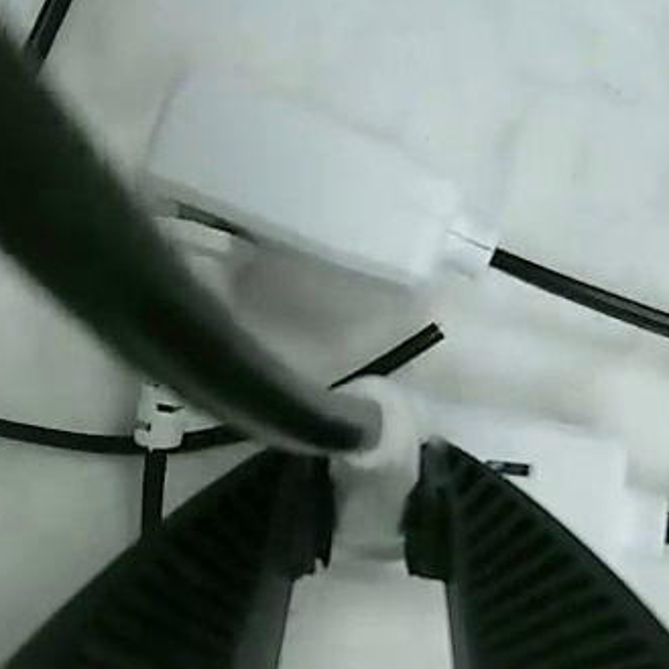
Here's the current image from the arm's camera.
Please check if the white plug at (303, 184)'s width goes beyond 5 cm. no
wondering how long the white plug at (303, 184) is around 5.4 cm
